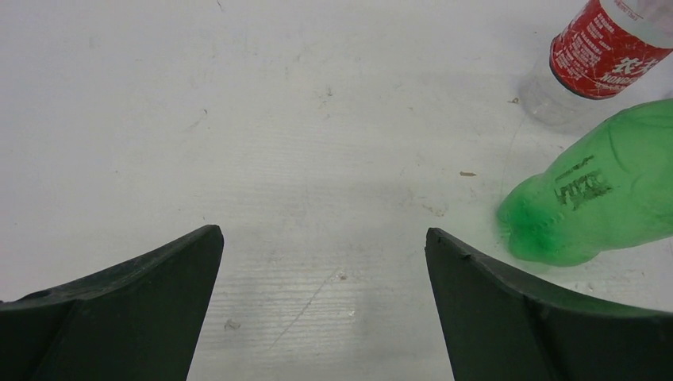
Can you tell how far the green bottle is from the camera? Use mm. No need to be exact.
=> 164 millimeters
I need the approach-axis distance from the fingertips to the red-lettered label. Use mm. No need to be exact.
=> 129 millimeters
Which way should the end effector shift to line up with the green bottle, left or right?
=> Right
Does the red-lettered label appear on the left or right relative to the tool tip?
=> Right
